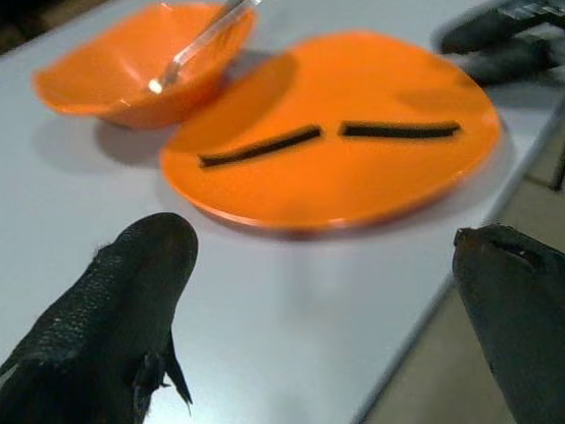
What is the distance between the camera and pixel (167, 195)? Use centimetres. Estimated at 27.5cm.
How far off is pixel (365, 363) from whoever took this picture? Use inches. The camera is 6.8in from pixel (365, 363).
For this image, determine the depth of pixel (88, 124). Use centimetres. 36.7cm from the camera.
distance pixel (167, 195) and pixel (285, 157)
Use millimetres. They're about 81mm apart.
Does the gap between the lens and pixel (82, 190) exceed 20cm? Yep.
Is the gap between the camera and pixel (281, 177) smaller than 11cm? Nope.
